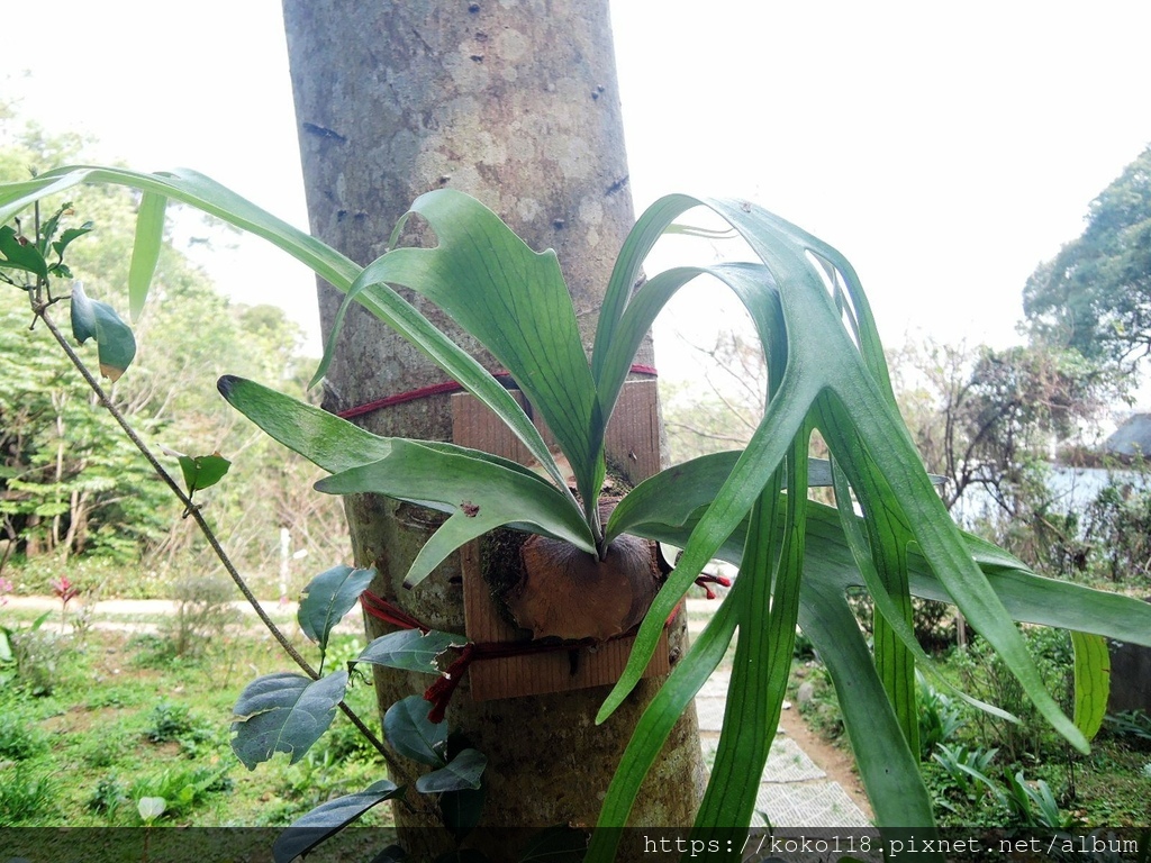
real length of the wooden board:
27.6 centimeters.
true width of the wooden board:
18.2 centimeters.
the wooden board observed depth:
62.8 centimeters.
